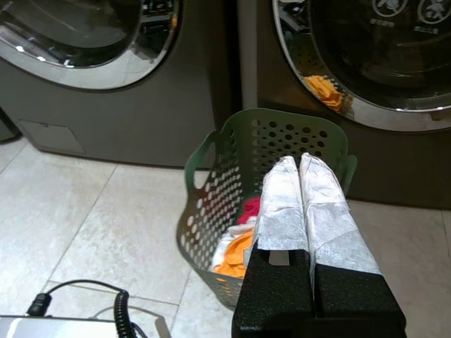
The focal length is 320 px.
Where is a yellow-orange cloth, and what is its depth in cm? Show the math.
Location: (320, 84)
Edge pixels: (311, 76), (342, 108)
Size in the image = √((342 - 311)² + (108 - 76)²) = 45 px
Physical size ≈ 9.7 cm
Distance from the camera = focal length · physical size / size in the image = 320 · 9.7 / 45 = 69.0 cm
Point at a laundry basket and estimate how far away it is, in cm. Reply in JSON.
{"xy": [265, 134], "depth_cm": 77.8}
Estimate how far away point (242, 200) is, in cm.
90.1
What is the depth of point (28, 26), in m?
0.67
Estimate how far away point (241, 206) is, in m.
0.89
